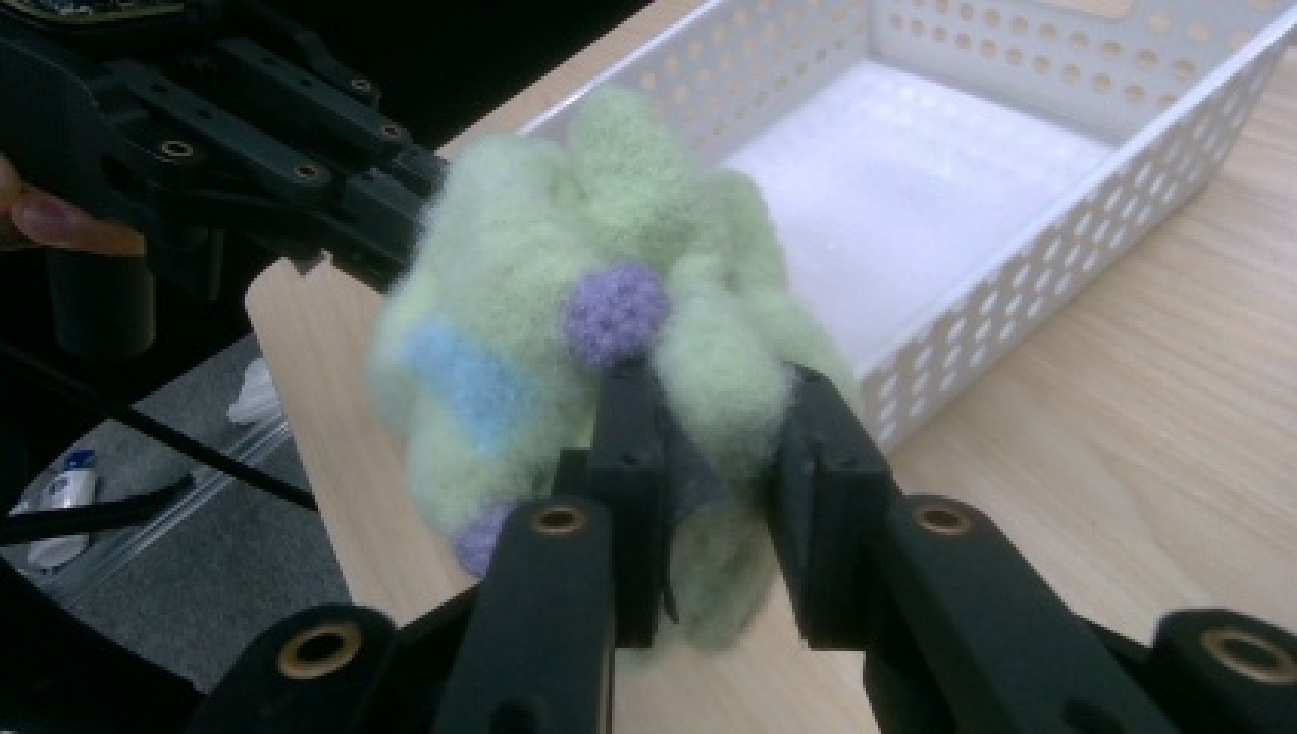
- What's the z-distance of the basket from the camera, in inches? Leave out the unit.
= 13
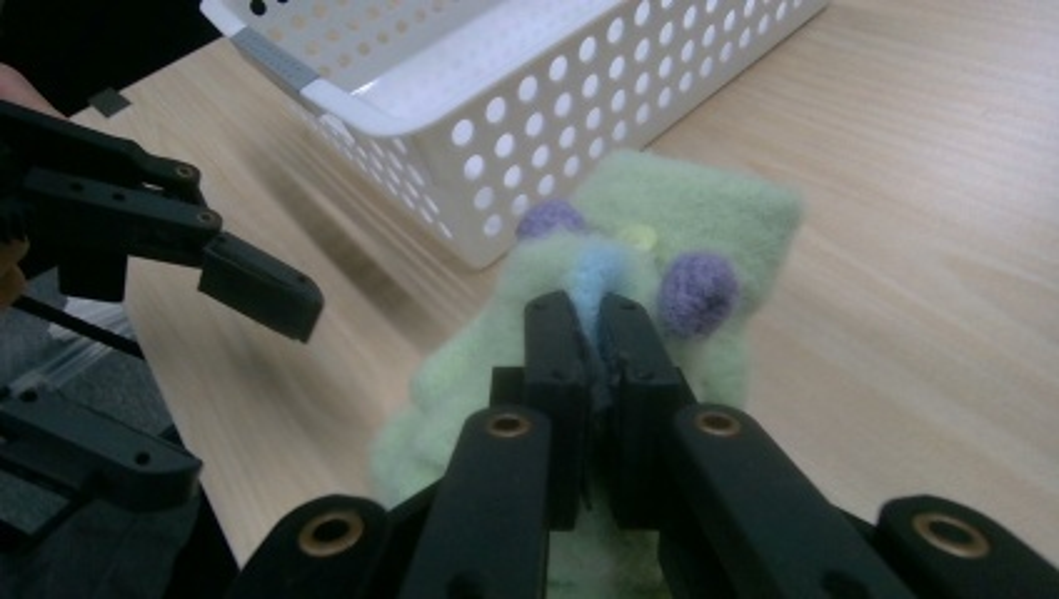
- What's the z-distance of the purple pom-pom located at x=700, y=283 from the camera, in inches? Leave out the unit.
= 4
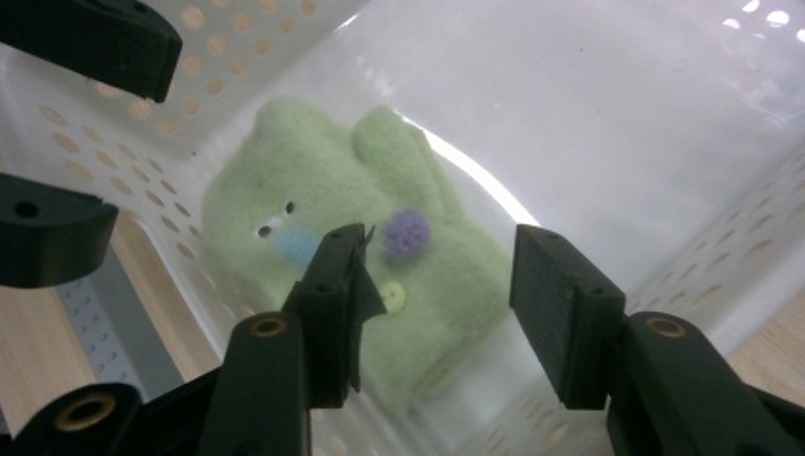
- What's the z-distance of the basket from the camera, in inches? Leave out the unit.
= 7
